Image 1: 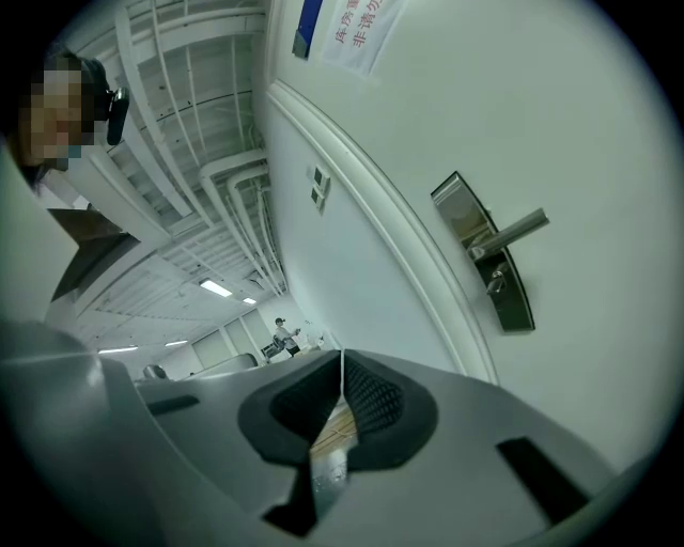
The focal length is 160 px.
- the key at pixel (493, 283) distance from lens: 23.7 cm
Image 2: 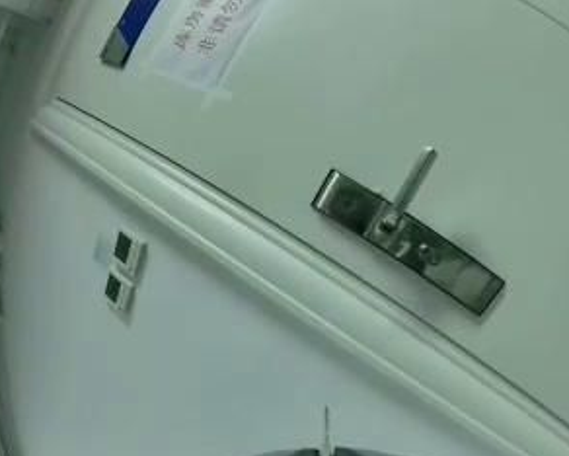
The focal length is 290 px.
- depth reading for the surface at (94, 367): 74.5 cm
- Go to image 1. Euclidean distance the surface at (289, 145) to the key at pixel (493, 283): 93.8 cm
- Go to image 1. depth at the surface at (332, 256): 85.2 cm
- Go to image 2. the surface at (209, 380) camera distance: 58.3 cm
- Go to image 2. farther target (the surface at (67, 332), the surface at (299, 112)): The surface at (67, 332)
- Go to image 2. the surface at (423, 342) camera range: 42.3 cm
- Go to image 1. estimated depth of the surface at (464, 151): 18.5 cm
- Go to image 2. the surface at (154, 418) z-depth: 65.9 cm
